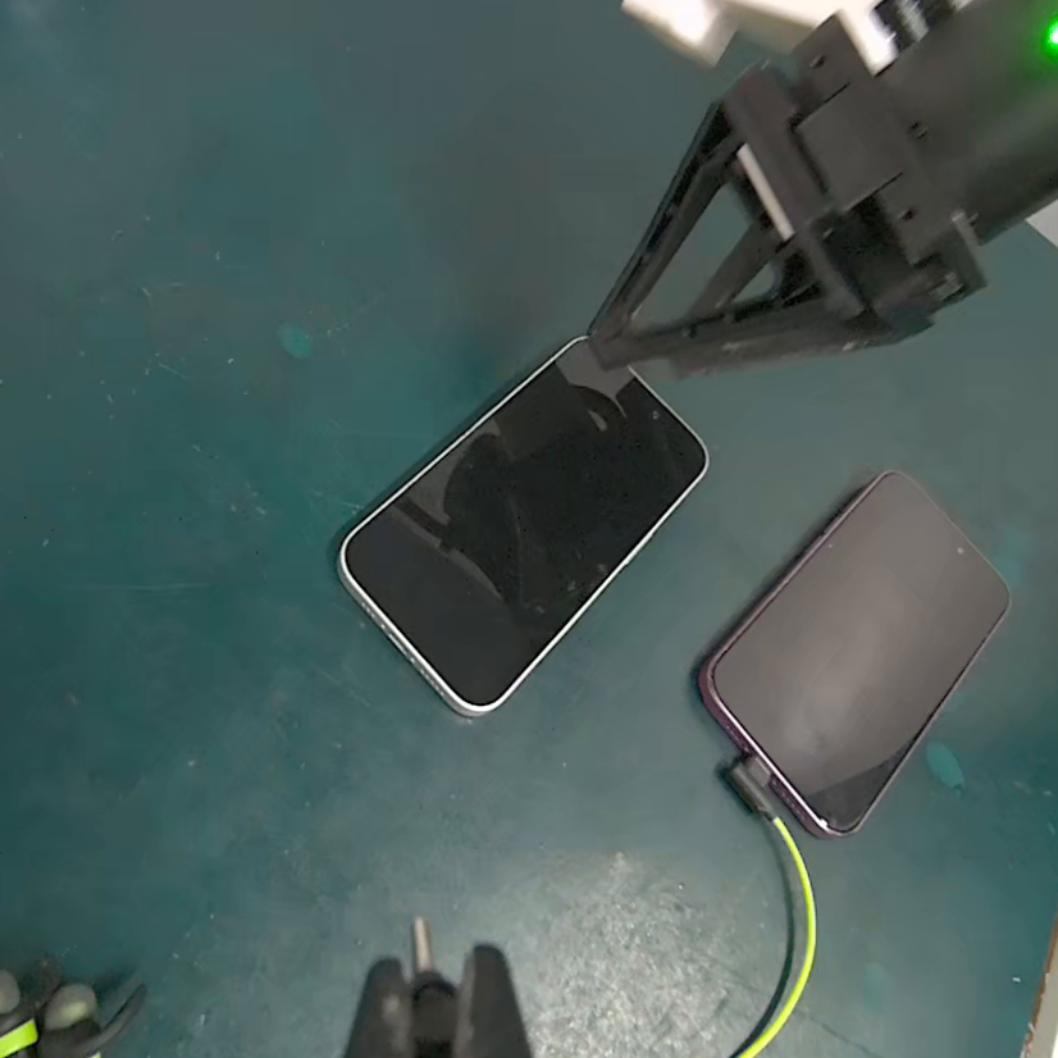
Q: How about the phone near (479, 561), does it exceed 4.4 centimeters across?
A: yes
